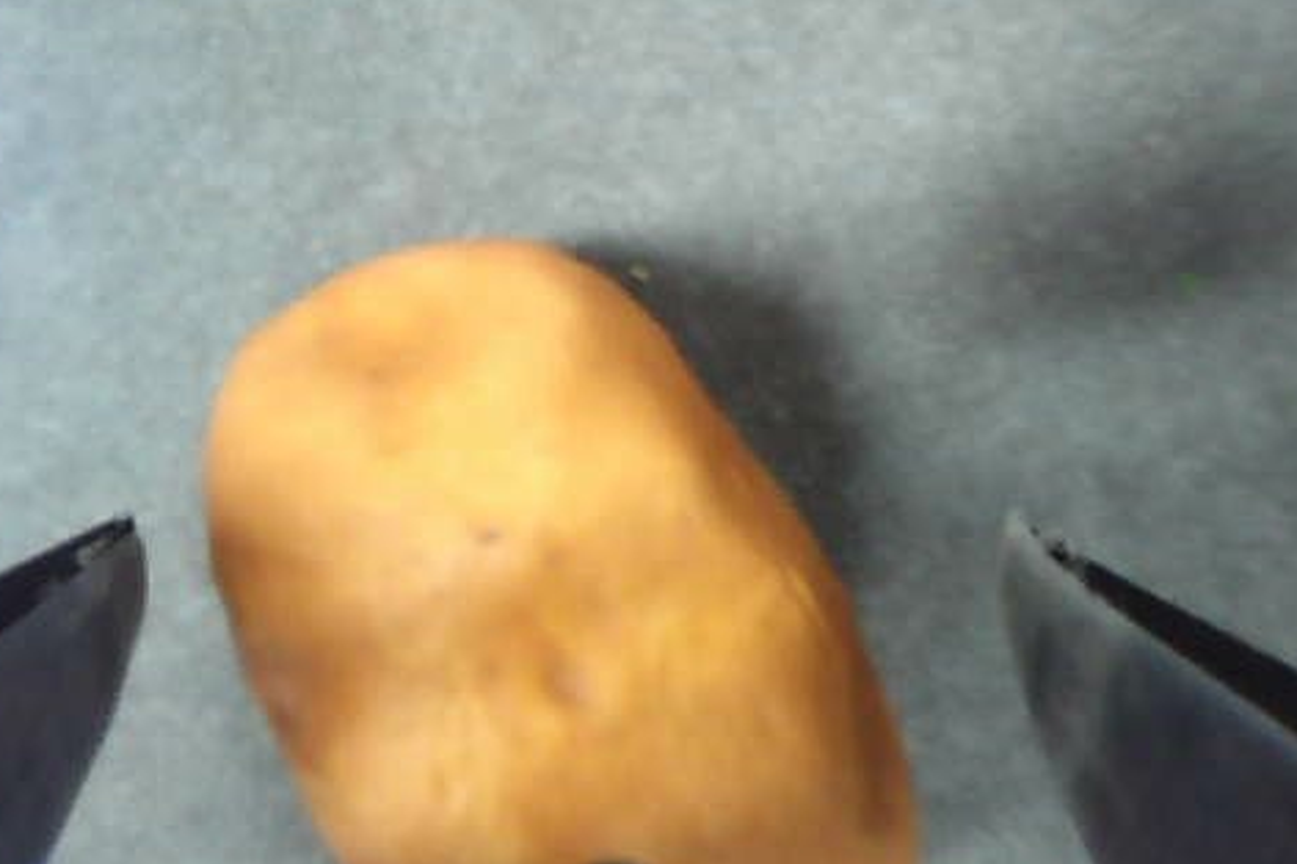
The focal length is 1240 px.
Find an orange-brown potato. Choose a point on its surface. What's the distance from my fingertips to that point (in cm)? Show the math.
Where the fingertips would meet: at (597, 553), depth ≈ 13.4 cm
Orange-brown potato: at (550, 633), depth ≈ 10.4 cm
Forward = object depth - fingertip depth = 10.4 - 13.4 = -3.0 cm
Right of the fingertips ≈ -0.4 cm
Down from the fingertips ≈ 0.1 cm
Total distance = sqrt(forward^2 + right^2 + down^2) = sqrt((-3.0)^2 + (-0.4)^2 + 0.1^2) = 3.0 cm
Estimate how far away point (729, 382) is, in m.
0.162
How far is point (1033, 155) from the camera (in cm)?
16.1
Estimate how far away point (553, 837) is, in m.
0.096
